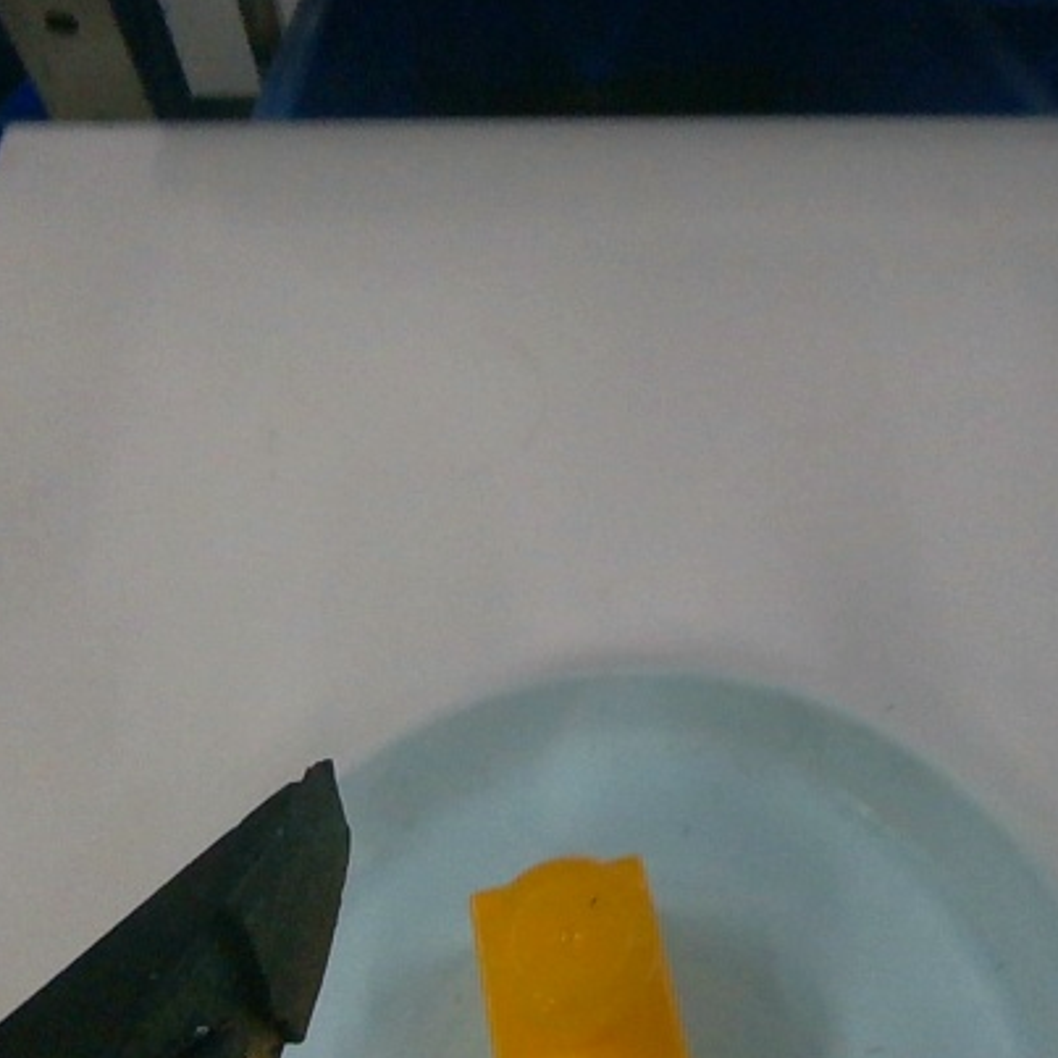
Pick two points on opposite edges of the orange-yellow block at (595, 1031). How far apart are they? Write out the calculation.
Physical span ≈ 2.8 cm
Edge pixels: (495, 1051), (678, 1016)
Span in the image = √((678 - 495)² + (1051 - 1016)²) = 186 px
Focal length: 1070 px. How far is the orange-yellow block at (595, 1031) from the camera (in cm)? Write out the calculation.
Depth = focal length × physical span / span in the image = 1070 × 2.8 / 186 = 16.1 cm
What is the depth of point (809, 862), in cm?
22.3
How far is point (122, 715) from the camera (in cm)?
23.6
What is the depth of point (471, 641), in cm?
25.1
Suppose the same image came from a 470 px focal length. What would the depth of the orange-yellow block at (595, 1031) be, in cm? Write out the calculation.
Depth = focal length × physical span / span in the image = 470 × 2.8 / 186 = 7.1 cm
